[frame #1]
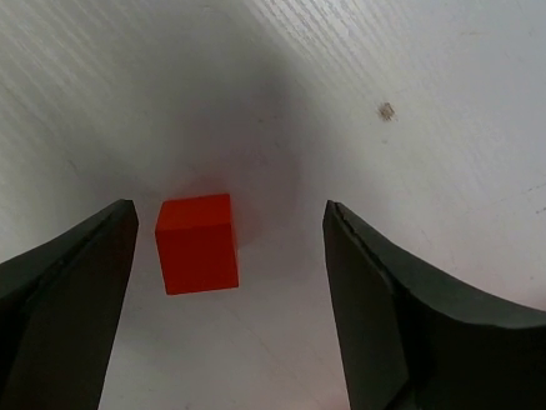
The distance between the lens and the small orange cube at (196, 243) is 15.8 centimeters.
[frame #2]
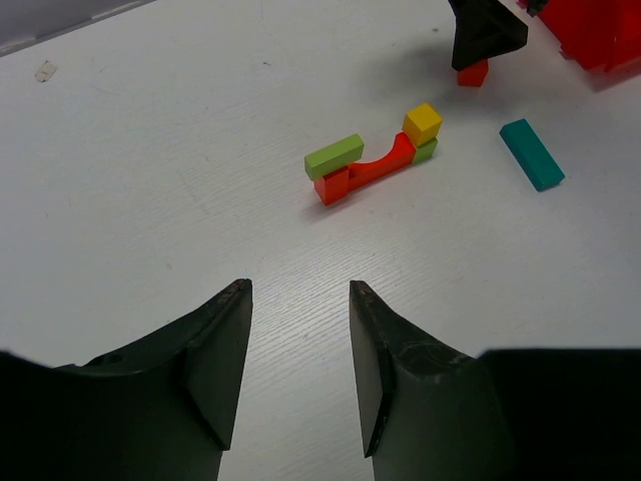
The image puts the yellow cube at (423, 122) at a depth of 35.9 centimeters.
